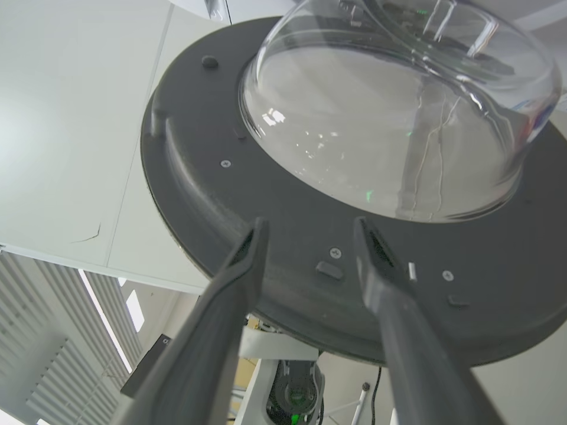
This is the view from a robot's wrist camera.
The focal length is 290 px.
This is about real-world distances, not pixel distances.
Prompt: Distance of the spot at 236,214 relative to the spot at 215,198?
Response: Around 1.9 cm

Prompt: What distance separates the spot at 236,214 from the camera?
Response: Around 19.9 cm

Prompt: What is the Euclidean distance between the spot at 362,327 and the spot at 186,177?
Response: Around 15.5 cm

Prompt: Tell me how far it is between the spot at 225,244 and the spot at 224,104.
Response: Around 12.8 cm

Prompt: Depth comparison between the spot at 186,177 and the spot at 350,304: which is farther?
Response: The spot at 186,177

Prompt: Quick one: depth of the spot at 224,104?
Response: Around 25.4 cm

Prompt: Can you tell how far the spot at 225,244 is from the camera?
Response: Around 19.8 cm

